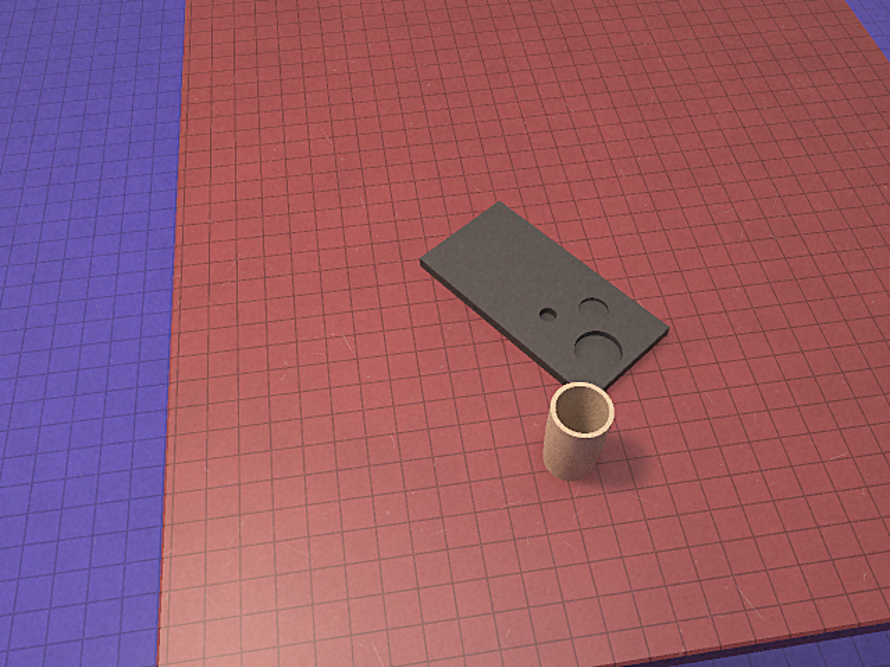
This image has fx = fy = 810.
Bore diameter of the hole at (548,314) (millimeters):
13
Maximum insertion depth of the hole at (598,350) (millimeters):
6
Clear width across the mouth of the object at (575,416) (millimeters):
33
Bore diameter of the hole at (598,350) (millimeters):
35
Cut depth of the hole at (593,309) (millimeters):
4
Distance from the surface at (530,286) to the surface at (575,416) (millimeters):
124
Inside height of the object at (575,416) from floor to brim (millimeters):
62
